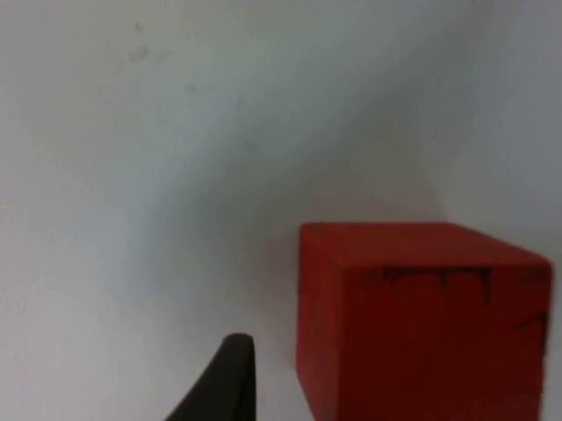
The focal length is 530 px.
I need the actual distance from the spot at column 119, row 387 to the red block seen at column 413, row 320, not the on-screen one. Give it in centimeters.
My estimate is 8.9cm.
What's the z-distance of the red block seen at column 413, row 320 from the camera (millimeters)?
I'd estimate 110mm.
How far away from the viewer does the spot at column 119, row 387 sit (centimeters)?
It's roughly 15.3cm from the lens.
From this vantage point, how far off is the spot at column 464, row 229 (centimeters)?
Roughly 15.7cm.
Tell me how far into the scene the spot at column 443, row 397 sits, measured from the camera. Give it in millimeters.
Approximately 114mm.
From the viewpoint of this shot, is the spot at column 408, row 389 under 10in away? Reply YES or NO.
YES
